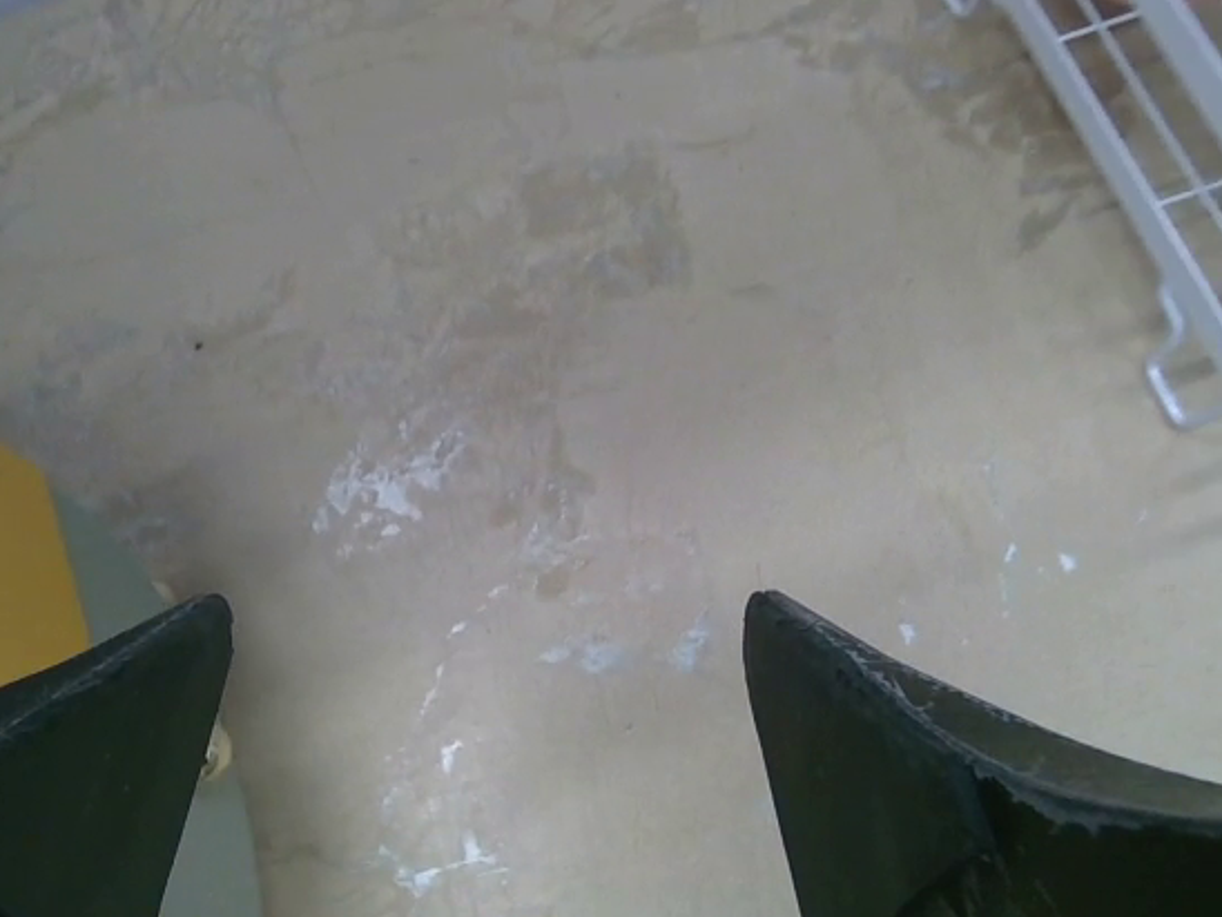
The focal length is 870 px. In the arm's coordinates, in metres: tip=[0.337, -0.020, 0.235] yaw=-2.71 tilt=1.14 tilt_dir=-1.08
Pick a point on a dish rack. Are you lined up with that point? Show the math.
Dish rack: at (1162, 152)
Spot straight below the gripper: (576, 690)
Offset right in the picture ≈ 0.273 m
Offset up in the picture ≈ 0.235 m
Picture right, in the arm's axes = (cos(yaw), sin(yaw)) = (cos(-2.71), sin(-2.71)) = (-0.908, -0.418)
Picture up, in the arm's axes = (-sin(yaw), cos(yaw)) = (0.418, -0.908)
Move = offset right · picture right + offset up · picture up = 0.273 · (-0.908, -0.418) + 0.235 · (0.418, -0.908) = (-0.150, -0.327) m
Target = tip + move = (0.337, -0.020) + (-0.150, -0.327) = (0.187, -0.347) m
Length of the move = √((-0.150)² + (-0.327)²) = 0.360 m
Lined up (within 0.02 m)? 0.360 ≥ 0.02, so no
